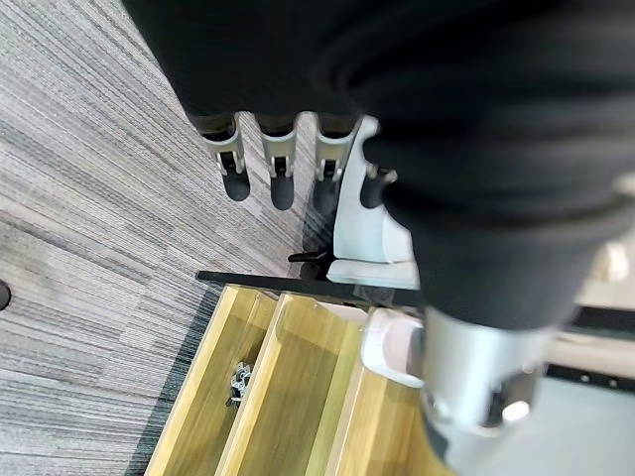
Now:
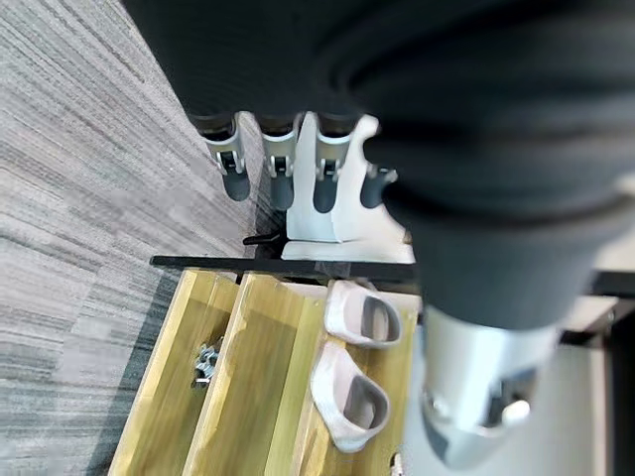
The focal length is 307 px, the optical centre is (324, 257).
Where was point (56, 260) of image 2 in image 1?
[111, 272]
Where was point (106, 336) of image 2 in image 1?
[150, 346]
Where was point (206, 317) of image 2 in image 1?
[245, 335]
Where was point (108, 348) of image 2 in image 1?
[152, 358]
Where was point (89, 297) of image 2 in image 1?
[138, 307]
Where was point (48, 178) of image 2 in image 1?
[109, 197]
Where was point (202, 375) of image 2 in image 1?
[238, 394]
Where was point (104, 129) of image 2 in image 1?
[161, 152]
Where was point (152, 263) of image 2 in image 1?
[197, 277]
